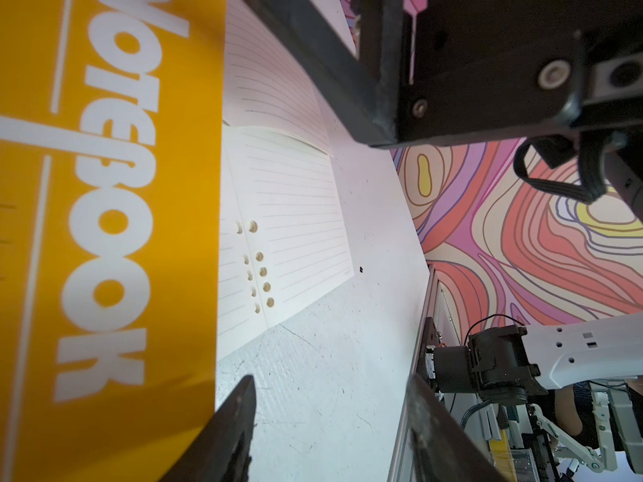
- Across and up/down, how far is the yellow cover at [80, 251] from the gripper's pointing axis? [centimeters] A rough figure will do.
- left by 8 centimeters, up by 5 centimeters
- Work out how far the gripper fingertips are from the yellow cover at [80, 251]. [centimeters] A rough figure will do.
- 9 centimeters
